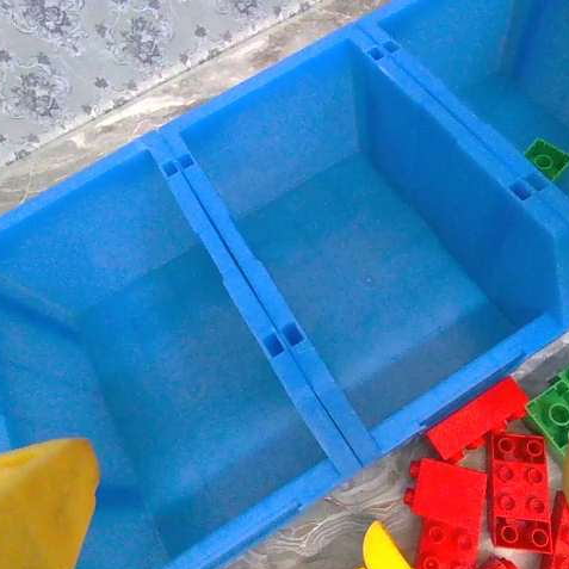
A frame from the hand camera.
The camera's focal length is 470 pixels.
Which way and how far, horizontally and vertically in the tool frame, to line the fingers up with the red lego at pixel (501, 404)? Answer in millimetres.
right 106mm, down 114mm

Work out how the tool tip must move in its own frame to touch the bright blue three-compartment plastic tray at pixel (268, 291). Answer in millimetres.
left 30mm, down 35mm, forward 149mm

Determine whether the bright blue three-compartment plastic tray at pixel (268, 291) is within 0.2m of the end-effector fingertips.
yes

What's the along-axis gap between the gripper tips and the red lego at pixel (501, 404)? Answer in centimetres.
15.6cm

